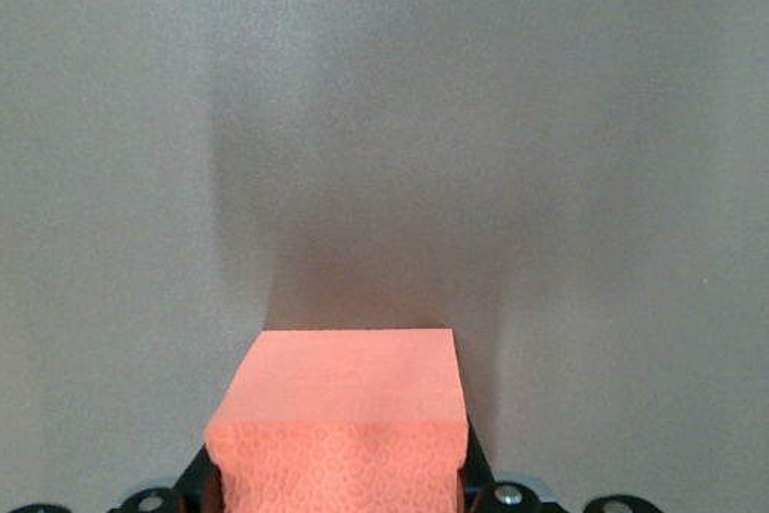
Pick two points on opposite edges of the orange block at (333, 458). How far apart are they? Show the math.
Real size: about 5.3 cm
Opposite edges: (212, 458), (463, 458)
Size in the image = 463 - 212 = 251 px
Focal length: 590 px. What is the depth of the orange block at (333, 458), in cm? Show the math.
Distance from the camera = focal length * real size / size in the image = 590 * 5.3 / 251 = 12.5 cm
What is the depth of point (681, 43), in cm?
16.8
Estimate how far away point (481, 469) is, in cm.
12.6
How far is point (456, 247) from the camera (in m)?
0.180
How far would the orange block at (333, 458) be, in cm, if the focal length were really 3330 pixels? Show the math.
Distance from the camera = focal length * real size / size in the image = 3330 * 5.3 / 251 = 70.3 cm
